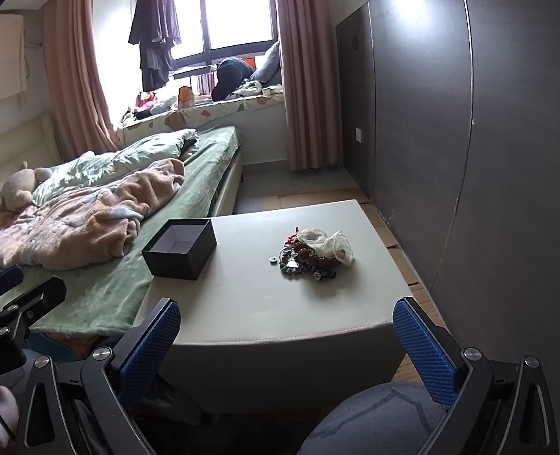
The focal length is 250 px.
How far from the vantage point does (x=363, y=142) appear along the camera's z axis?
1.422m

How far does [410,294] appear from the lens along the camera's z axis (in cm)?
32.6

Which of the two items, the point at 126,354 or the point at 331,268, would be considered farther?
the point at 331,268

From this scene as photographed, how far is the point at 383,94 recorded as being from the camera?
101.5 centimetres

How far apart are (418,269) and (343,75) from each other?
4.658 ft

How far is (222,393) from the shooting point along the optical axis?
0.397 meters

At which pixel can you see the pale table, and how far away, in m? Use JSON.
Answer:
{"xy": [250, 307], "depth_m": 0.358}

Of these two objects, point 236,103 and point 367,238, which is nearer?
point 367,238

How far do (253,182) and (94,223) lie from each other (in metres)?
1.495

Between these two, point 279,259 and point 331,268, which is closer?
point 331,268

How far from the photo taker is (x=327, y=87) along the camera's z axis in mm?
1595

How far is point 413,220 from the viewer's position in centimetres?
94.1

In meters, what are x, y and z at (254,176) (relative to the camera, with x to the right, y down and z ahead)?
(-0.208, -0.412, 2.020)

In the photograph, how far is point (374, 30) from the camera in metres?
0.884

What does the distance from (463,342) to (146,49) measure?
112.68 inches

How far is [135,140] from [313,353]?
220.0cm

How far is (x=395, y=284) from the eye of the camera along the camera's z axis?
0.350 metres

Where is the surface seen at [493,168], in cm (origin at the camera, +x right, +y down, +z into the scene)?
(52.8, -14.7, 44.5)
